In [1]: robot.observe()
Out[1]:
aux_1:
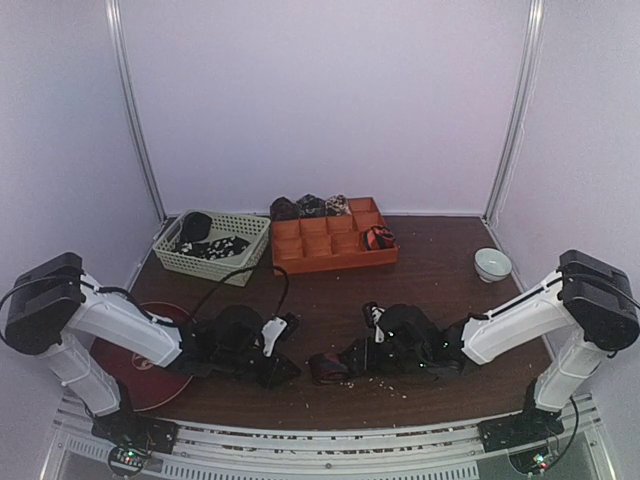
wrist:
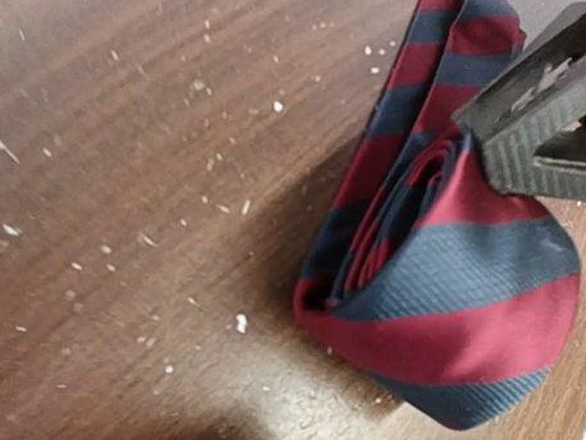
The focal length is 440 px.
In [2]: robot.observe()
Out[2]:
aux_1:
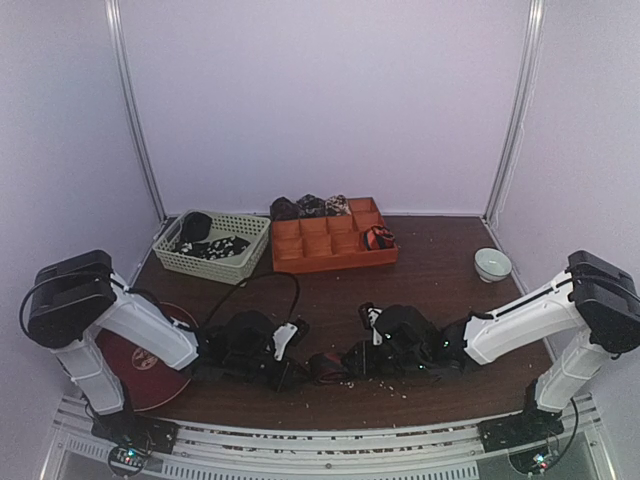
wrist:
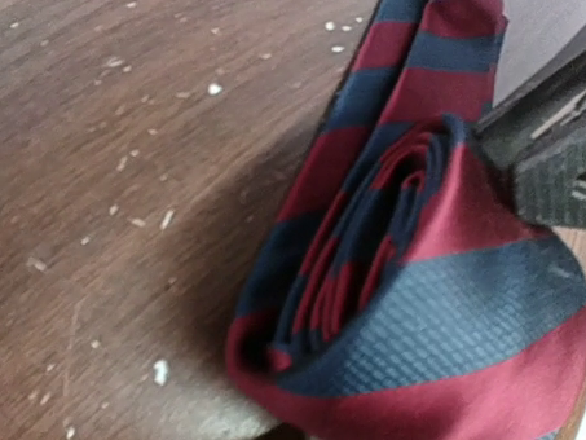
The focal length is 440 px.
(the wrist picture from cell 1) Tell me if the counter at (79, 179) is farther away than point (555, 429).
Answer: No
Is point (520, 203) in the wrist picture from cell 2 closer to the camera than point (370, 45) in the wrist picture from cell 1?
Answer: Yes
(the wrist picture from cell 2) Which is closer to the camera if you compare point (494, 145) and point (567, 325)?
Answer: Point (567, 325)
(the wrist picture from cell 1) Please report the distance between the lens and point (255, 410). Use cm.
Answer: Around 11.1 cm
